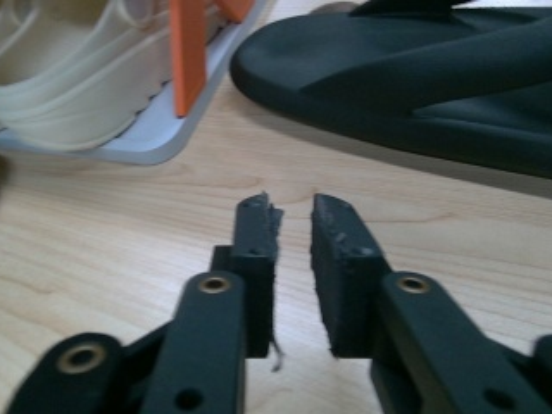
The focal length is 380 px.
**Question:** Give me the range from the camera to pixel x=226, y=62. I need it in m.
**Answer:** Looks like 0.278 meters.

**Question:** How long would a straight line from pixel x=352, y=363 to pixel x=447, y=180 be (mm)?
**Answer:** Looks like 101 millimeters.

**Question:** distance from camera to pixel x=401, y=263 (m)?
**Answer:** I'd say 0.168 meters.

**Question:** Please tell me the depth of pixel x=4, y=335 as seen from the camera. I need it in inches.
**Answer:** Approximately 7.3 inches.

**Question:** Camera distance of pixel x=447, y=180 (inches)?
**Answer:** Close to 7.4 inches.

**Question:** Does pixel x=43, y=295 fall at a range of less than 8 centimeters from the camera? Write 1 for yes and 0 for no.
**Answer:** 0

